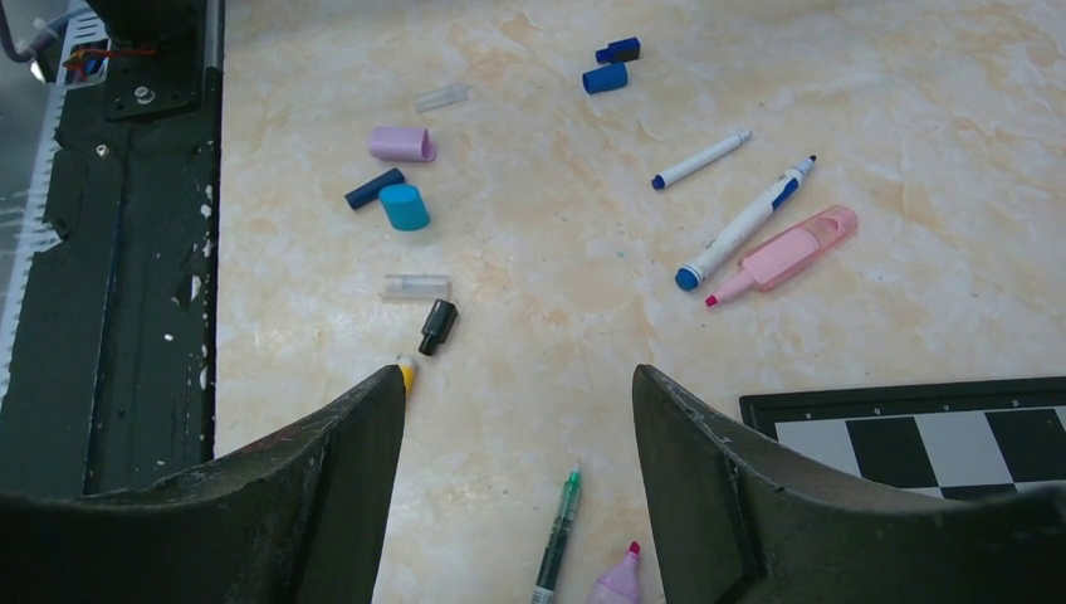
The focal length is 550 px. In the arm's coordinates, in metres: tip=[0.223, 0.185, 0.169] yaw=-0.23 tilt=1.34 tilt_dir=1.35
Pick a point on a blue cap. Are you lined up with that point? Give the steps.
Blue cap: at (605, 78)
Where the gripper would land if lowered straight down: (528, 480)
Offset right in the image ≈ 0.056 m
Offset up in the image ≈ 0.282 m
Image right, in the arm's axes = (cos(yaw), sin(yaw)) = (cos(-0.23), sin(-0.23)) = (0.974, -0.228)
Image up, in the arm's axes = (-sin(yaw), cos(yaw)) = (0.228, 0.974)
Move = offset right × image right + offset up × image up = 0.056 × (0.974, -0.228) + 0.282 × (0.228, 0.974) = (0.119, 0.262) m
Goal = tip + move = (0.223, 0.185) + (0.119, 0.262) = (0.342, 0.447) m
Distance to move = √(0.119² + 0.262²) = 0.288 m
Lined up (within 0.02 m)? 0.288 ≥ 0.02, so no
